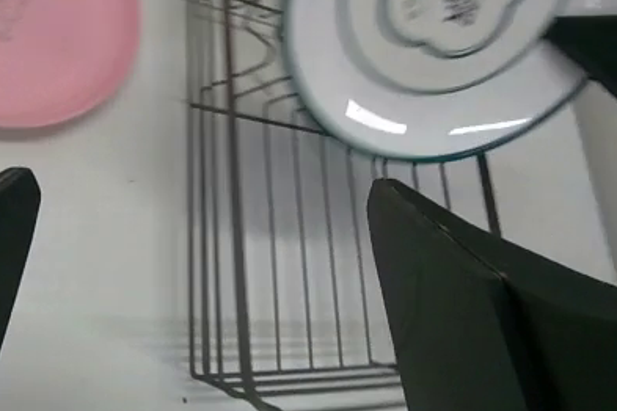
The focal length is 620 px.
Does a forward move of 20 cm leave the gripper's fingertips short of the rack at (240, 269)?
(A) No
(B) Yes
(A)
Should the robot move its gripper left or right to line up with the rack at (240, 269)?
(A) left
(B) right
(B)
